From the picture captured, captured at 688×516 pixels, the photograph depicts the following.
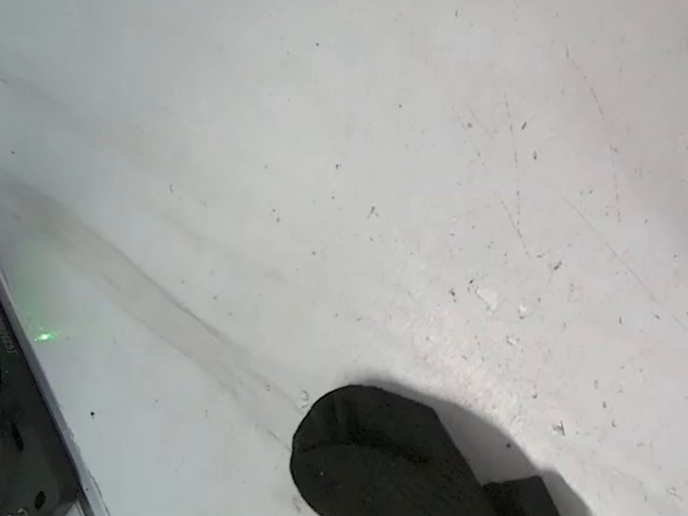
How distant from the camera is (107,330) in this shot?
35.4 centimetres

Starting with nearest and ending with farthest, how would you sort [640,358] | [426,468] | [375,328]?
1. [640,358]
2. [426,468]
3. [375,328]

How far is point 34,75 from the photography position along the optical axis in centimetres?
40.4

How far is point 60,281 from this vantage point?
0.382m

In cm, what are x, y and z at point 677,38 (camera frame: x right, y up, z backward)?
(10.0, 6.3, -17.1)

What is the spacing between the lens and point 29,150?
405 millimetres

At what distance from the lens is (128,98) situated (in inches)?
13.73

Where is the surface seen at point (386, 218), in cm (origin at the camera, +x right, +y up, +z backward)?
(1.8, 1.4, -24.3)

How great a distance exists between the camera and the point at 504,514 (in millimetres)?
195

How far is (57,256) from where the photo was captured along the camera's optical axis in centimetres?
38.4

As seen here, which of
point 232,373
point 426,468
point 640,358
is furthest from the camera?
point 232,373

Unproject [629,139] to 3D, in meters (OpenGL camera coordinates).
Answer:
(0.089, 0.035, -0.180)

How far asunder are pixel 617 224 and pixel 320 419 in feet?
0.425

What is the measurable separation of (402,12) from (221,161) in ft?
0.353

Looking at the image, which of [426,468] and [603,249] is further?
[426,468]

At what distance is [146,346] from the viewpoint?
334 millimetres

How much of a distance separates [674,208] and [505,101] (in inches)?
2.70

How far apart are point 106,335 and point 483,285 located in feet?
0.702

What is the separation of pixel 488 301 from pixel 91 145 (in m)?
0.240

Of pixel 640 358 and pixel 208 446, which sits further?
pixel 208 446

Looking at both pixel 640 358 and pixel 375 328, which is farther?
pixel 375 328

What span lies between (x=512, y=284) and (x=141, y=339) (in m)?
0.199

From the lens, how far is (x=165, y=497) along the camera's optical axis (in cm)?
32.1
